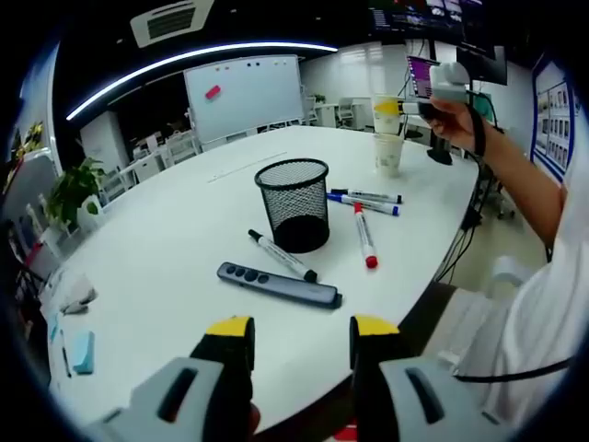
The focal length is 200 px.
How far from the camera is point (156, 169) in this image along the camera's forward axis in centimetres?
230.5

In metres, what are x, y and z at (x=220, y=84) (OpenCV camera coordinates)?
(-0.559, -0.967, 0.993)

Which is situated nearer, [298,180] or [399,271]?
[399,271]

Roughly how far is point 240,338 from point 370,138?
832mm

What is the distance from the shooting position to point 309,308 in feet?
0.605

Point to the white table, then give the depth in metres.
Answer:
(184,230), 0.337 metres

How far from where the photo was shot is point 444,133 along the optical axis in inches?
9.74

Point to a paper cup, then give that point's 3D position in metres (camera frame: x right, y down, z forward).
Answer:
(386,109), at (0.161, -0.217, 0.292)

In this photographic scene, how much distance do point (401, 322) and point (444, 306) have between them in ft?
0.659

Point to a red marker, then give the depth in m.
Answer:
(365,235), 0.245 m

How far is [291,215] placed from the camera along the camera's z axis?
0.218 m

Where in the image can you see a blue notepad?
(81, 350)

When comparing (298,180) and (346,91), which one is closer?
(298,180)

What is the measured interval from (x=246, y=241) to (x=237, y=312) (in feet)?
0.396

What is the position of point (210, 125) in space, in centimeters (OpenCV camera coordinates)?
(-62.9, -68.1, 110.6)

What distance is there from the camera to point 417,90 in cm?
56.6

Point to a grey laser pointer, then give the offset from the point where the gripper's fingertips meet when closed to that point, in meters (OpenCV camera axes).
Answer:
(278,284), offset (-0.022, 0.013, 0.076)

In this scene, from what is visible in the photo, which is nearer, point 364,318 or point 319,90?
point 364,318

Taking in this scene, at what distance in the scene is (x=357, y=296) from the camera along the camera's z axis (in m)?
0.187

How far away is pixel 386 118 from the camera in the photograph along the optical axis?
0.313 m

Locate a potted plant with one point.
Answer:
(75,189)

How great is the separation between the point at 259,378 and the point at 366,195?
1.031 feet

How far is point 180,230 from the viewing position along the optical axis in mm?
340
